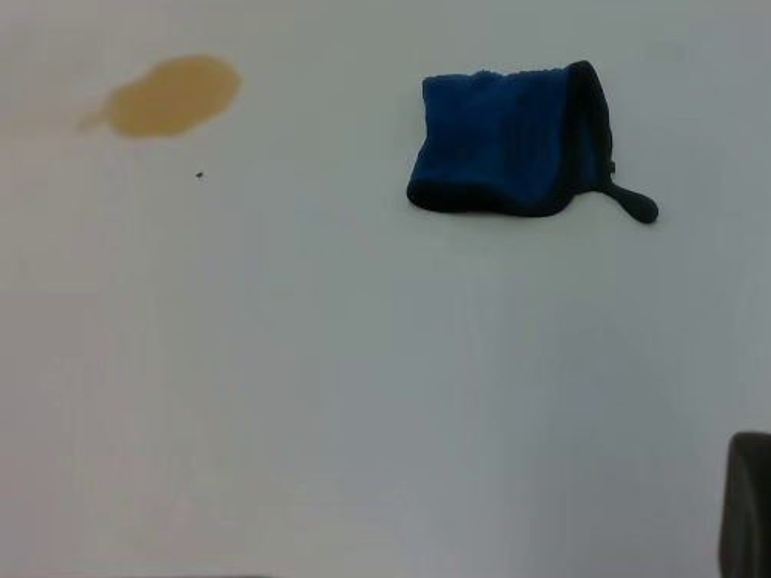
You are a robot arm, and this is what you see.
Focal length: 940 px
**Question:** Actual length of the stain near (165, 97), please.
**Answer:** 8.6 centimetres

**Question:** Depth estimate for the rag near (508, 145), please.
**Answer:** 57.4 centimetres

